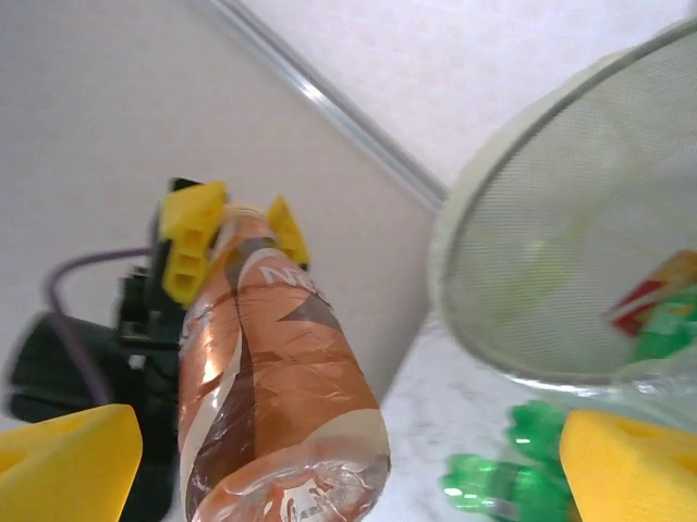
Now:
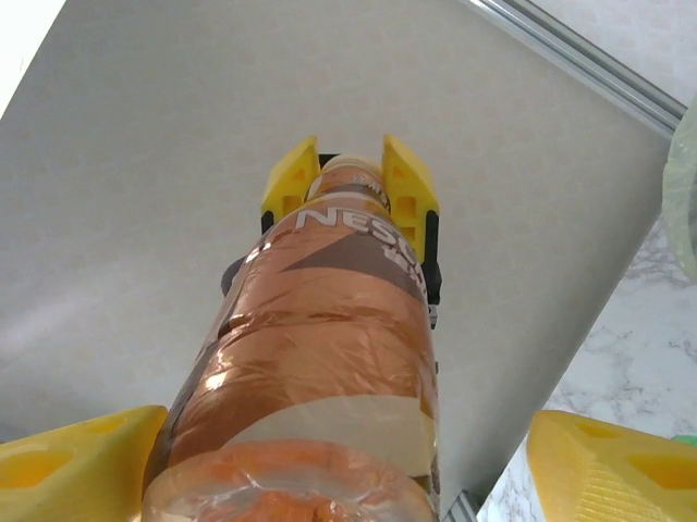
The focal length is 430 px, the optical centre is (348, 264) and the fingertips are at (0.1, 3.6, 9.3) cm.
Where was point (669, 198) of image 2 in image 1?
[433, 266]
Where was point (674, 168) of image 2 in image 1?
[436, 244]
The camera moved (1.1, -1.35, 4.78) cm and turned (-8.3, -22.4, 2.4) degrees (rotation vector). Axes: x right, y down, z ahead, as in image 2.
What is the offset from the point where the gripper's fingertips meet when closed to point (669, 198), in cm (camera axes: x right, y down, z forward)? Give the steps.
Same point in image 1: (433, 266)
Lens distortion: small, but the parallax is too slight for a reliable depth
Depth ~ 23.8 cm
Right of the camera ~ 18.0 cm
Down from the camera ~ -3.7 cm
From the fingertips = (right, down, depth) - fingertips = (18.0, -3.7, 23.8) - (0.1, 3.6, 9.3) = (17.9, -7.3, 14.5) cm
Is that point where the fingertips would close? no
